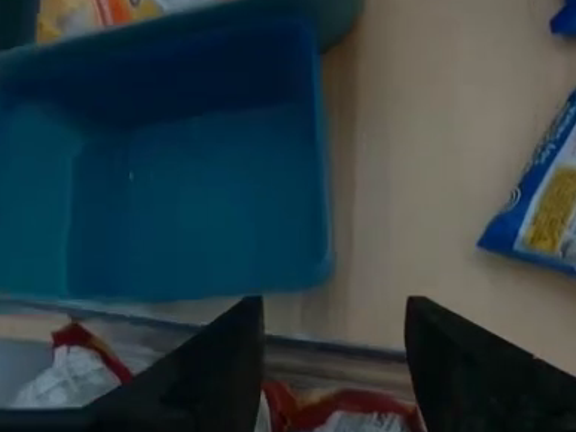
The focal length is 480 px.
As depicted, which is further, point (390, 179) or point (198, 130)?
point (198, 130)

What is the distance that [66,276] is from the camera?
29.2 cm

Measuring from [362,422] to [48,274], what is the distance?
7.79 inches

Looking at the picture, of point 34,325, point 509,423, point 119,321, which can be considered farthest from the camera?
point 34,325

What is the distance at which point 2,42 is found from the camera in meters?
0.325

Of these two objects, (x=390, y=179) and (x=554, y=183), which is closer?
(x=554, y=183)

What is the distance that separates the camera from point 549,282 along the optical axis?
0.231 metres

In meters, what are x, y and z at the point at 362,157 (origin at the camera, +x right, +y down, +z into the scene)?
(0.042, -0.033, 0.273)

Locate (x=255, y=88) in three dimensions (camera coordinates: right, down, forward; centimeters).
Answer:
(-1.8, -7.1, 27.4)

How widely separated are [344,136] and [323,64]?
0.050 m

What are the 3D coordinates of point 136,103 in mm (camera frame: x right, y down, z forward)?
(-89, -66, 288)

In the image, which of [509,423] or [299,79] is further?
[299,79]

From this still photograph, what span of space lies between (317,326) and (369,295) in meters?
0.032

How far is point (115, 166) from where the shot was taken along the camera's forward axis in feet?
1.020

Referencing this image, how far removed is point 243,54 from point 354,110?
0.074 m

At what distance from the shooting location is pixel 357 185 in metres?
0.269

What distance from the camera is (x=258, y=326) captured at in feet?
0.300

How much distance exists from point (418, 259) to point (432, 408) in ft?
0.547

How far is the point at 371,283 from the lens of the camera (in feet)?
0.824

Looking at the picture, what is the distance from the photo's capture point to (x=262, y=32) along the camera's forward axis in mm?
234

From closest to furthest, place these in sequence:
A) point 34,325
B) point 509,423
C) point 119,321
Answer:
point 509,423
point 119,321
point 34,325

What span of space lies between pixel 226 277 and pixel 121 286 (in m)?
0.066

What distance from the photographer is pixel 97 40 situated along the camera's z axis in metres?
0.242
